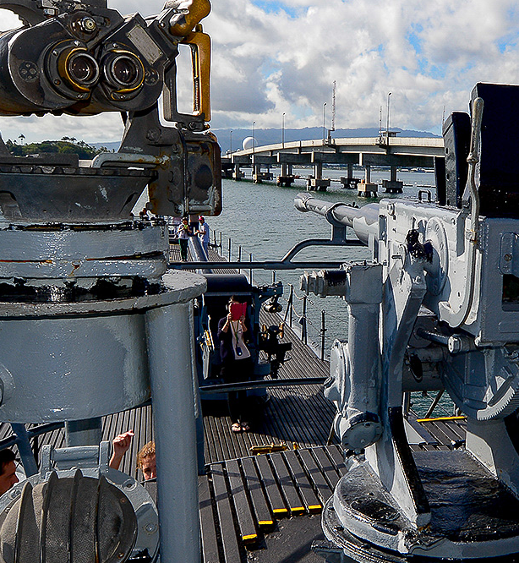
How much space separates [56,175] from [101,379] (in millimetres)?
530

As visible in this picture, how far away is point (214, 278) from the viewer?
10280 mm

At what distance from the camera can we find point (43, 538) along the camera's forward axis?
5.41ft

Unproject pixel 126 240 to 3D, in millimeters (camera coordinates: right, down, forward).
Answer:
(-334, -102, 1630)

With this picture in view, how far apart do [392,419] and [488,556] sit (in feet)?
2.85

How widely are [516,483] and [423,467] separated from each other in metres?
0.60

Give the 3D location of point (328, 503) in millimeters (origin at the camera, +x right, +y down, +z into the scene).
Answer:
(441, 1444, 4303)

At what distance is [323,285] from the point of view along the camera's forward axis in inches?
163

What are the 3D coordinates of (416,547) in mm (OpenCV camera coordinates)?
(829, 1422, 3571)

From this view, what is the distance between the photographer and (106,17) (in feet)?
5.54

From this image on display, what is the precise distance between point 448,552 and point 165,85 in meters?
2.89

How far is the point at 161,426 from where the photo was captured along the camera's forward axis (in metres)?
1.69

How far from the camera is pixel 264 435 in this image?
8878 mm

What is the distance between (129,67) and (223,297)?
8.78 metres

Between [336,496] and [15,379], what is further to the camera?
[336,496]

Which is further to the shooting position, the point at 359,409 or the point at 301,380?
the point at 301,380

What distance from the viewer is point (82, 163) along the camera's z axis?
1659 mm

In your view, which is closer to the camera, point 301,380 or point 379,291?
point 379,291

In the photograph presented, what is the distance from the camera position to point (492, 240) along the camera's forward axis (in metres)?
3.30

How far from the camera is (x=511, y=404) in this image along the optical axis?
11.8 feet

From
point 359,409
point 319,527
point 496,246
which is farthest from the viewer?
point 319,527

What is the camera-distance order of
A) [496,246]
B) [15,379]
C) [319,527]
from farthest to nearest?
[319,527] > [496,246] > [15,379]

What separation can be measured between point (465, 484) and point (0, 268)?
354cm
